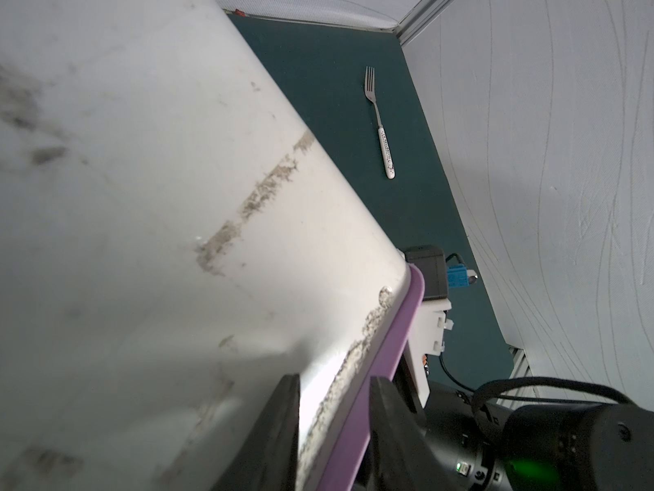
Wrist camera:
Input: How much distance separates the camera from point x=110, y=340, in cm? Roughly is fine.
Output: Looks like 7 centimetres.
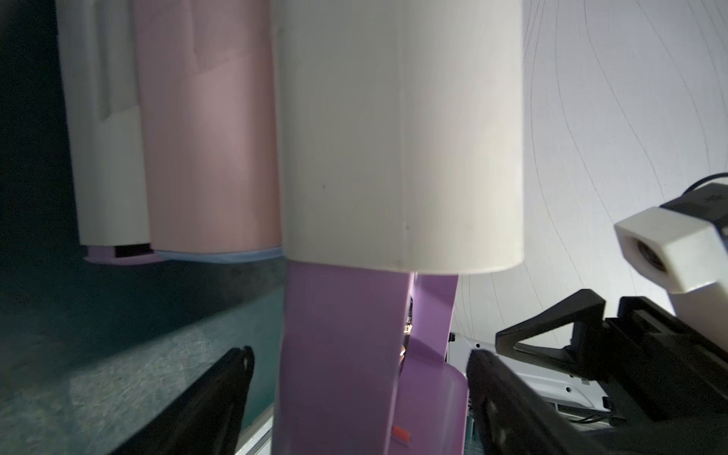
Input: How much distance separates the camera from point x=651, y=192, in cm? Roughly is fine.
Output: Looks like 56 centimetres.
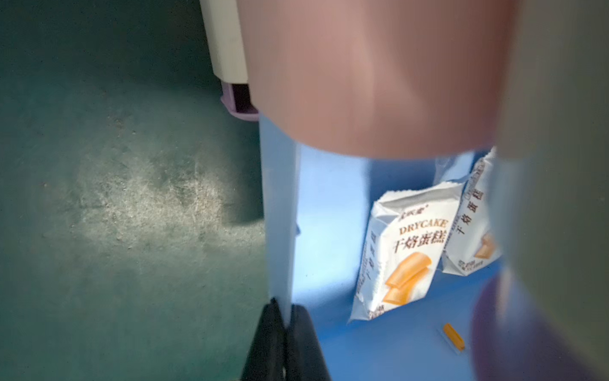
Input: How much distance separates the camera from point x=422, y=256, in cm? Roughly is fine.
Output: Looks like 17 centimetres.
